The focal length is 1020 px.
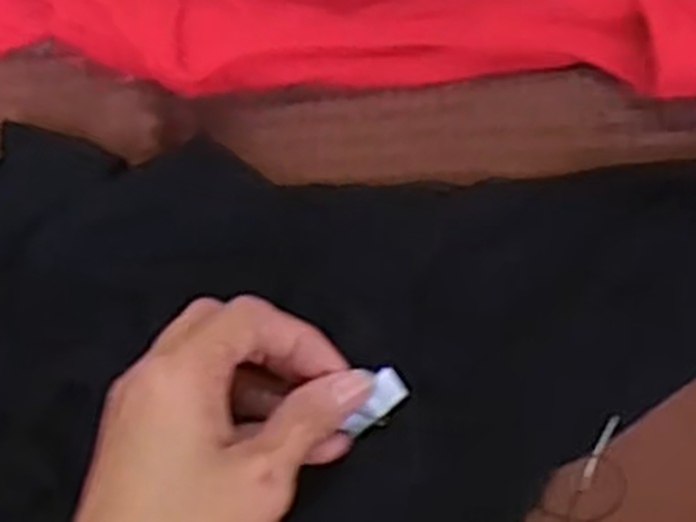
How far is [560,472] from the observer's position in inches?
16.66

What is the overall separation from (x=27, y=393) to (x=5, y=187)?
10.6 centimetres

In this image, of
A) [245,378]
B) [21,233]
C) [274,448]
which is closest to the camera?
[274,448]

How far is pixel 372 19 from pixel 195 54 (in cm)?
8.8

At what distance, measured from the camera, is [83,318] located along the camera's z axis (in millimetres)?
436

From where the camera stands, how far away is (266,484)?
33.2 cm

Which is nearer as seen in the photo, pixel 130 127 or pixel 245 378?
pixel 245 378

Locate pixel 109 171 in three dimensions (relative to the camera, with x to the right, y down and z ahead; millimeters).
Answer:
(-109, -41, 482)

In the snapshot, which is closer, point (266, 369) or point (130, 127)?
point (266, 369)

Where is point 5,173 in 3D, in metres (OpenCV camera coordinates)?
(-0.156, -0.040, 0.486)

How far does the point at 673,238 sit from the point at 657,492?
0.369 ft

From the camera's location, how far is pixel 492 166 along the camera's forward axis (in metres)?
0.485

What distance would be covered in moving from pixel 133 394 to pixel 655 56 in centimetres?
28.1

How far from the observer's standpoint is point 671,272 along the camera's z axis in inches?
17.50

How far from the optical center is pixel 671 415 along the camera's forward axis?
1.410 ft

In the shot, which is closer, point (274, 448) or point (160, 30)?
point (274, 448)

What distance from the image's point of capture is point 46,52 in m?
0.538

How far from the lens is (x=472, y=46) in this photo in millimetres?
505

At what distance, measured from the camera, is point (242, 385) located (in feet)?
1.309

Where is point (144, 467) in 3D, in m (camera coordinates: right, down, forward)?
(-0.062, 0.064, 0.321)

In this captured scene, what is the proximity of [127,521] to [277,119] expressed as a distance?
9.74 inches

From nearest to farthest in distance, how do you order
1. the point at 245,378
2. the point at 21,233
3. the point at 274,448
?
1. the point at 274,448
2. the point at 245,378
3. the point at 21,233

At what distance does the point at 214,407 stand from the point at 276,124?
0.662ft
